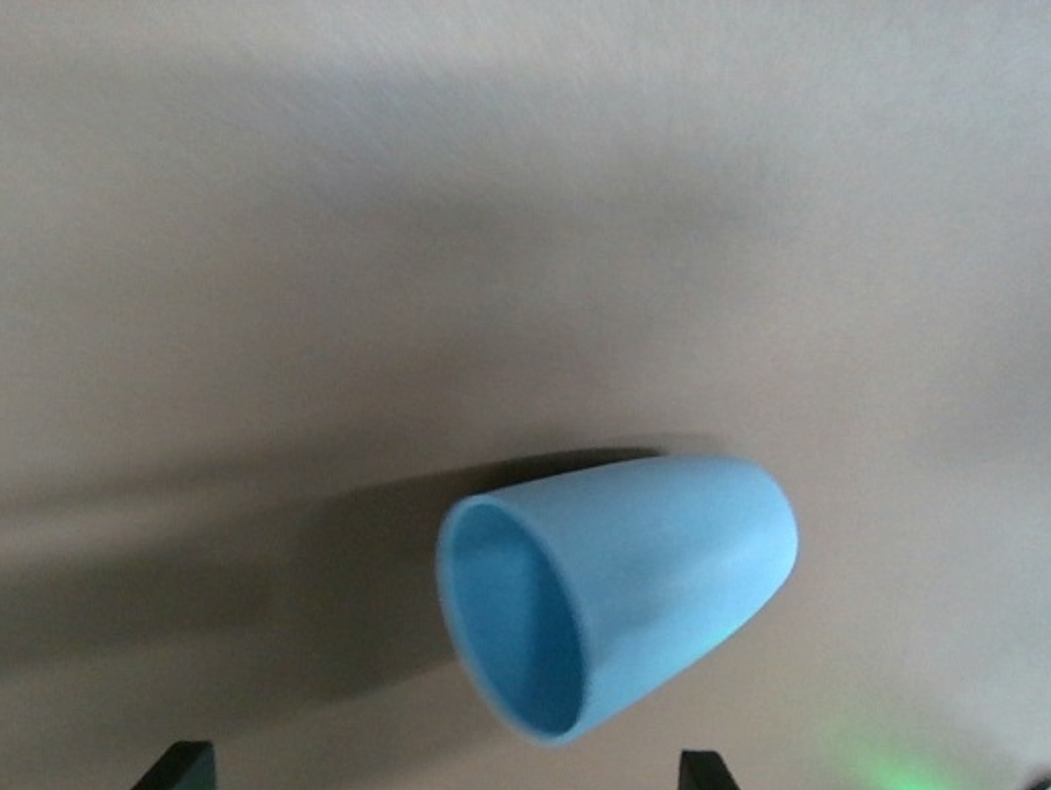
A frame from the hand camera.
Question: Need the small light-blue tapered plastic cup seen at (587,583)'s length. I need it in centimeters. Leave out the unit.
Answer: 11.5

Question: camera to the small light-blue tapered plastic cup seen at (587,583) distance pls
I need it in centimeters. Leave out the unit.
Answer: 19.5

Question: For a 8.4 centimetres opening, is the small light-blue tapered plastic cup seen at (587,583) narrow enough? Write 1 for yes and 0 for no.
Answer: 1

